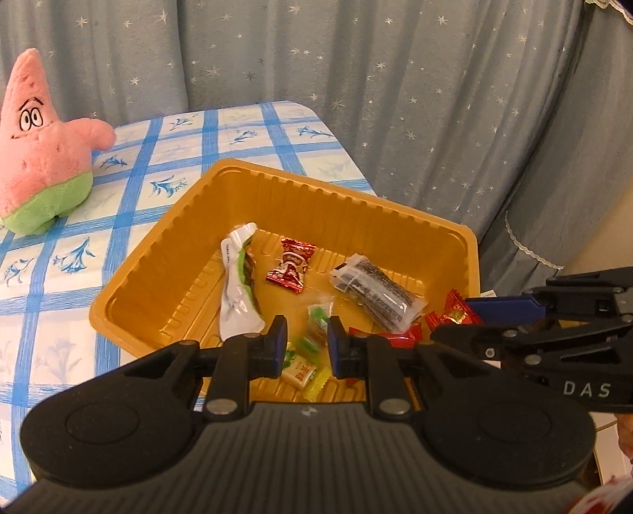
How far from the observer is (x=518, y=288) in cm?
96.5

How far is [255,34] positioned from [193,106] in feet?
0.714

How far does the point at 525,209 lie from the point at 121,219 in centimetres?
122.2

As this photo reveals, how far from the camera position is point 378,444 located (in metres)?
0.048

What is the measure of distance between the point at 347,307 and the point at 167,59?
548mm

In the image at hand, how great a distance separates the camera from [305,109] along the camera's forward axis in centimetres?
56.5

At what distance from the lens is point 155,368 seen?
0.254 feet

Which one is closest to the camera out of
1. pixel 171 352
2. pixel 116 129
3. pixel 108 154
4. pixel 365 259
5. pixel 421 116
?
pixel 171 352

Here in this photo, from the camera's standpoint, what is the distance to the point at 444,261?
0.868ft

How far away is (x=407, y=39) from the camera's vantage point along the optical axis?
1.929 feet

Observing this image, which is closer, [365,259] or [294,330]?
[294,330]

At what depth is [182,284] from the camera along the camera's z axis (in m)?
0.252

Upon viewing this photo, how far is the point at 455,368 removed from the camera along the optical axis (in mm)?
79

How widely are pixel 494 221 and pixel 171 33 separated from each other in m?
1.340

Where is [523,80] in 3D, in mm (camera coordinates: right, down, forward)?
(731, -579, 682)

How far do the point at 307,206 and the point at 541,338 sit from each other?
9.16 inches

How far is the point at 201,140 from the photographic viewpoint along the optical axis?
0.453 m

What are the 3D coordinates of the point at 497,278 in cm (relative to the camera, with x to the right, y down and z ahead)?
(78.0, 11.5, 104.8)

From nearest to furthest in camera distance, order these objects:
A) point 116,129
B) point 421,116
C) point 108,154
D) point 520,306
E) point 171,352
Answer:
point 171,352 → point 520,306 → point 108,154 → point 116,129 → point 421,116

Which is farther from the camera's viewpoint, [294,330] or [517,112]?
[517,112]

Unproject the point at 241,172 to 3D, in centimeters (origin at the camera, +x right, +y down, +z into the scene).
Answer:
(-6.8, -7.8, 28.8)

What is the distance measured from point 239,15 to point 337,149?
0.390m

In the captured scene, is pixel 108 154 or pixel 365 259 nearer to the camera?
pixel 365 259
